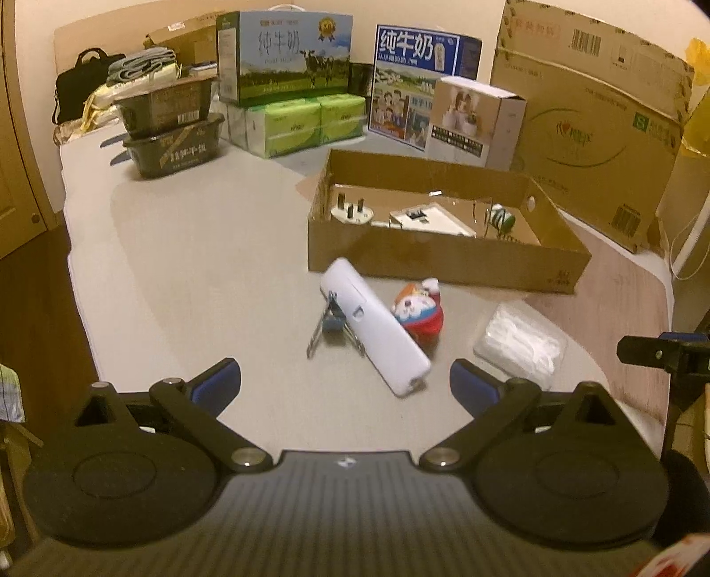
Input: Point (360, 194) or point (285, 276): which one is farther away from the camera? Answer in JSON.
Output: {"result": "point (360, 194)"}
Input: Estimate depth: point (424, 197). (in inches) Answer in JSON.
Output: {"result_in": 19.8}
Input: What is the direct line distance between point (360, 194) and point (598, 372)? (in inches) Answer in JSON.
Output: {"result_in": 16.1}
Input: What is the Euclidean distance between point (372, 458) and point (285, 11)? (in inches) Answer in JSON.
Output: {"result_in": 27.4}
Input: How far is point (598, 372) from me, looking through this camera? (in inches) Answer in JSON.
Output: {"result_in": 10.6}
Input: Point (285, 11) — depth? (in inches) Answer in JSON.
Output: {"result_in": 18.5}
